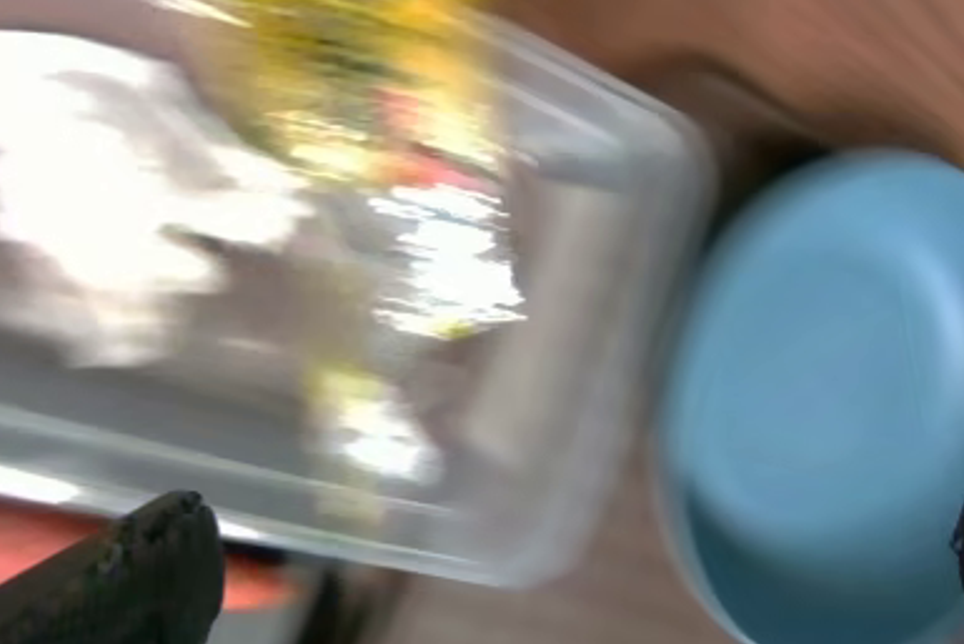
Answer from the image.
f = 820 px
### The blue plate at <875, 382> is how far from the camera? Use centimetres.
The blue plate at <875, 382> has a depth from the camera of 37.0cm.

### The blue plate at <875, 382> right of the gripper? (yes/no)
Yes.

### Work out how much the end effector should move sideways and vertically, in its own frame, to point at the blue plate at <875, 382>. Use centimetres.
In the gripper's own frame, pointing the fingers straight at the blue plate at <875, 382> calls for a shift of 13.3cm to the right and 14.7cm down.

